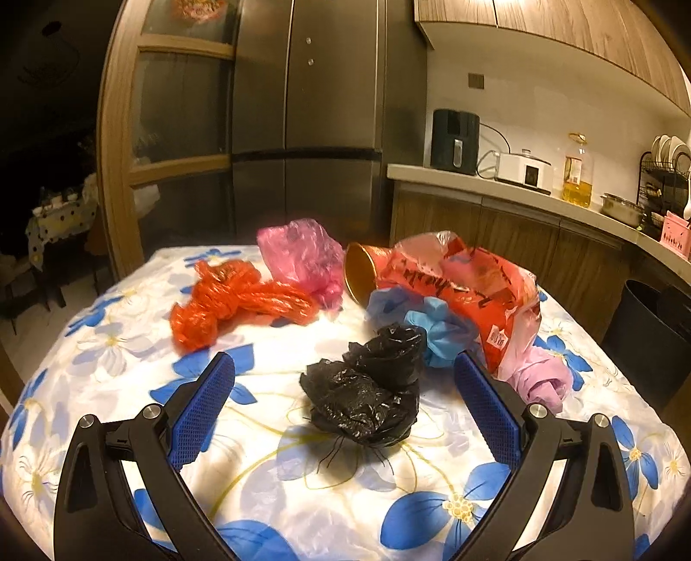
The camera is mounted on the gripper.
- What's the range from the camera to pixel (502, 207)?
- Estimated at 29.2 inches.
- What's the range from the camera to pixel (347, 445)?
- Estimated at 5.9 inches.
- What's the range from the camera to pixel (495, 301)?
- Estimated at 6.6 inches.
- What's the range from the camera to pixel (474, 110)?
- Estimated at 41.1 inches.
